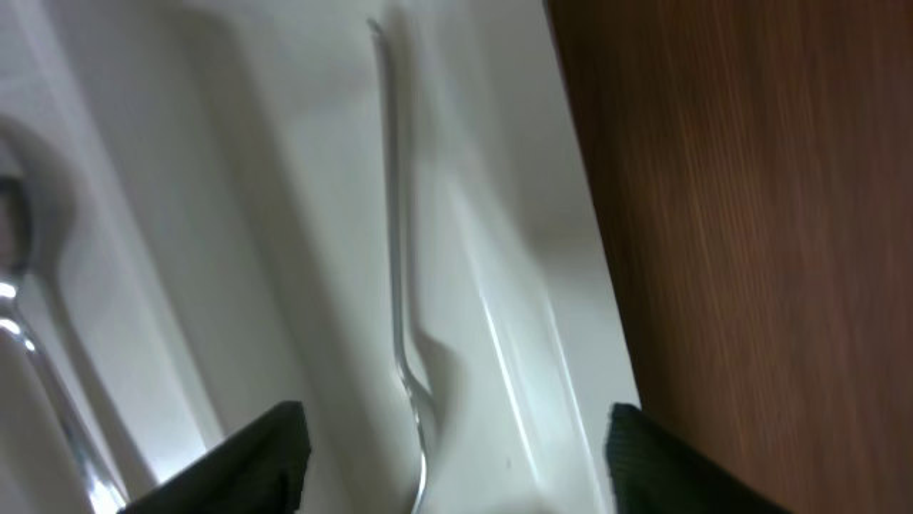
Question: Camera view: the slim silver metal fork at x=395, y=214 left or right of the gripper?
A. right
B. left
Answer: B

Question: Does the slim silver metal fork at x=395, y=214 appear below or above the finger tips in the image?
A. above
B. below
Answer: A

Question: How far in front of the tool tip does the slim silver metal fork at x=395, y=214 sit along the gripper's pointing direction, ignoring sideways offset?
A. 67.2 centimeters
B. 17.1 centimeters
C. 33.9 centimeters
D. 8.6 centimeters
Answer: D

